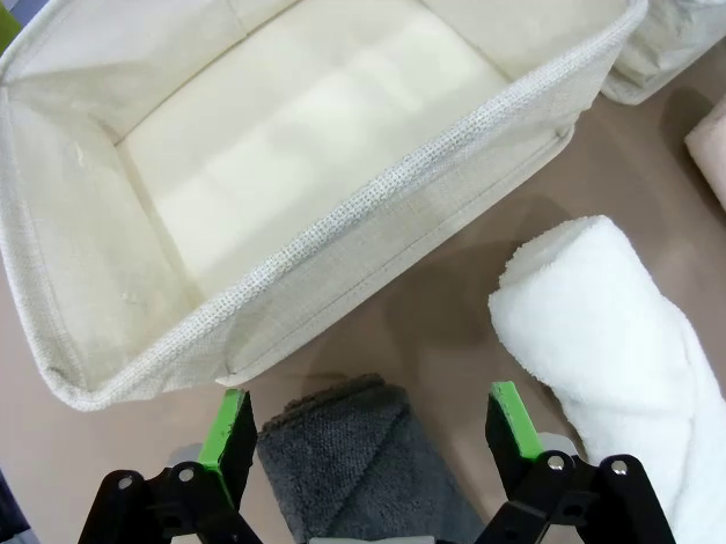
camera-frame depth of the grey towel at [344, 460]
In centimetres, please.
16.7
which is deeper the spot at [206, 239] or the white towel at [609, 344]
spot at [206, 239]
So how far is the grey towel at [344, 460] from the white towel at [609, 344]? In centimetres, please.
12.2
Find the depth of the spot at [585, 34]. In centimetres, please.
15.8
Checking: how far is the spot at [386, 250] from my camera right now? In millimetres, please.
198
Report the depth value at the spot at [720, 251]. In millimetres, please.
213
